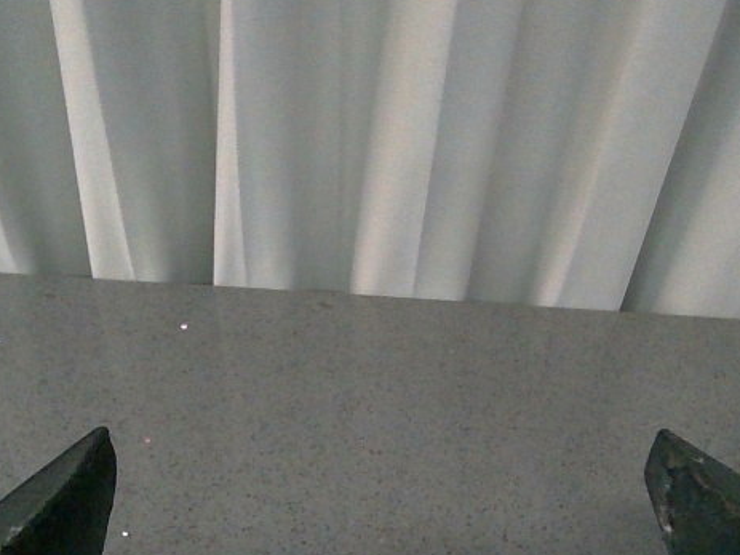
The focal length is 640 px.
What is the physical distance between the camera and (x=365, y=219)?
663 millimetres

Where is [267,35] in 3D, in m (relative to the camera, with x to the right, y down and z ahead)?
(-0.087, -0.203, 0.545)

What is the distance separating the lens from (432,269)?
687 millimetres

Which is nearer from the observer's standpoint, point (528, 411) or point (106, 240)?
point (528, 411)

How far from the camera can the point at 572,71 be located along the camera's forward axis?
600 millimetres

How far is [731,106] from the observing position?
60.1 centimetres

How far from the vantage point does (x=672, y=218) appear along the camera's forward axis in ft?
2.177

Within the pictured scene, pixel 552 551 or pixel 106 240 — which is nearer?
pixel 552 551

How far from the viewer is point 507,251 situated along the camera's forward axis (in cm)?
70.1

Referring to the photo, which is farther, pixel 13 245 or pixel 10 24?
pixel 13 245

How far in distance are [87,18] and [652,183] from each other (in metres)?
0.522

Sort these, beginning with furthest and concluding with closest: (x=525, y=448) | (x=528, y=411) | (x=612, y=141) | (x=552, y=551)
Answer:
(x=612, y=141) > (x=528, y=411) > (x=525, y=448) > (x=552, y=551)

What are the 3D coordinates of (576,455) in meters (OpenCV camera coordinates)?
(0.158, 0.137, 0.496)

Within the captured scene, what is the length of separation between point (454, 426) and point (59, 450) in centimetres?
30.6

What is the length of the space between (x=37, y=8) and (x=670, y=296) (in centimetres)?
68.2

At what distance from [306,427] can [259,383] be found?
0.070 meters

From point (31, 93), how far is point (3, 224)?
0.457ft

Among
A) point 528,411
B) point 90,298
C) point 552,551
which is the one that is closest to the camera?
point 552,551

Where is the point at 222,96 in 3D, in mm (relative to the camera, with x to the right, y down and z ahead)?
(-129, -158, 561)

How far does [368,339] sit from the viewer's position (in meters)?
0.621

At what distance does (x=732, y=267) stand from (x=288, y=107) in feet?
1.537

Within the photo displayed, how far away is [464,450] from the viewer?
49.1 centimetres

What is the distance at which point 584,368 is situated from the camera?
1.981 ft
